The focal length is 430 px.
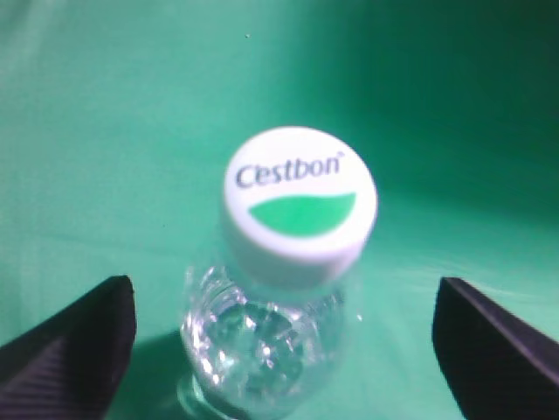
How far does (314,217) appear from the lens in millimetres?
86

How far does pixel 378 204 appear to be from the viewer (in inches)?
12.07

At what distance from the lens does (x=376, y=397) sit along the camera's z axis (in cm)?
23.6

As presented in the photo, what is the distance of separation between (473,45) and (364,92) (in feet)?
0.459

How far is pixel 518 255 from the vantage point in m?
0.297

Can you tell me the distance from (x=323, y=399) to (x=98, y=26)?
34.1cm

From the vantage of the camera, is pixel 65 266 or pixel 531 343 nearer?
pixel 531 343

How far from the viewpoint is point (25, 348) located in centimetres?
8.1

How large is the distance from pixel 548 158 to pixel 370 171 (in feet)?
0.502

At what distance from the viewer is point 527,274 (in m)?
0.290

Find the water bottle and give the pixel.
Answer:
[284, 290]

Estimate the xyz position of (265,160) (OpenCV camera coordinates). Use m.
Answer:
(-0.003, -0.008, 0.092)

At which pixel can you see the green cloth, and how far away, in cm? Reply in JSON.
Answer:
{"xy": [106, 131], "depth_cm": 31.3}

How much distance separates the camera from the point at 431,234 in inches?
11.72

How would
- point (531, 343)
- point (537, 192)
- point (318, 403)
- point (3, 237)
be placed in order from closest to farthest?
point (531, 343)
point (318, 403)
point (3, 237)
point (537, 192)

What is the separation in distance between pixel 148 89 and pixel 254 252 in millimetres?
289

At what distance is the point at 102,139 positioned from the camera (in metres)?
0.309

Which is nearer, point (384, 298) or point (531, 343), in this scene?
point (531, 343)

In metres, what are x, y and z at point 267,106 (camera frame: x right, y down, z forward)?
(-0.010, -0.072, 0.346)
